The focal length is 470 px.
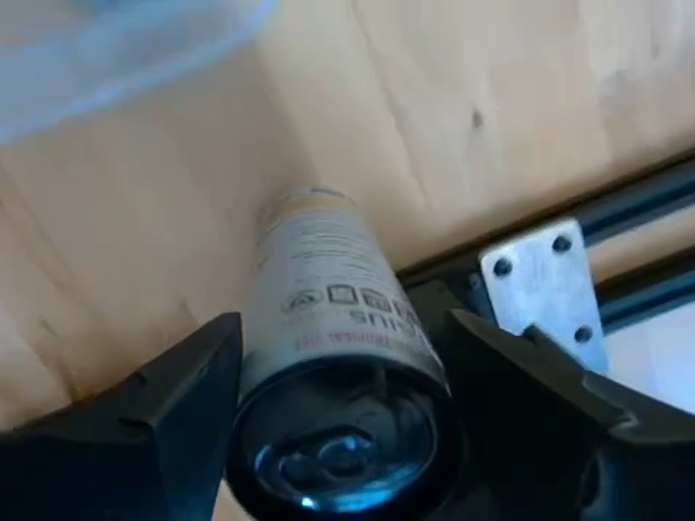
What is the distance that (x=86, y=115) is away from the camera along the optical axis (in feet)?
0.69

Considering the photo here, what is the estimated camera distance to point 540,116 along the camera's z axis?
0.24 meters

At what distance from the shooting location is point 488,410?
0.09 metres

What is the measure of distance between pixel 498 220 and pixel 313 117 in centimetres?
11.0

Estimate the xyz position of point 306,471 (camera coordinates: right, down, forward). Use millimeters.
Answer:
(-7, 38, 83)

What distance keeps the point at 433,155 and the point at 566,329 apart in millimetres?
116

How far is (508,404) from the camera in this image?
0.08 m

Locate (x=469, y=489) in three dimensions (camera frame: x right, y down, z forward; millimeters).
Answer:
(33, 62, 130)

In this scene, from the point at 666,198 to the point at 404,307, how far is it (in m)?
0.20

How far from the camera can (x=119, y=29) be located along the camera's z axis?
201 mm

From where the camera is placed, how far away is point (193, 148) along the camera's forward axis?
22.2 cm

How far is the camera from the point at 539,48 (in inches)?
8.87

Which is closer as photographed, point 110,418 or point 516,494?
point 110,418

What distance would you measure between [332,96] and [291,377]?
0.17 metres

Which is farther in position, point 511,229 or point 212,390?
point 511,229

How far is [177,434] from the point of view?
0.206 feet

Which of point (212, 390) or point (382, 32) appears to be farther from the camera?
point (382, 32)
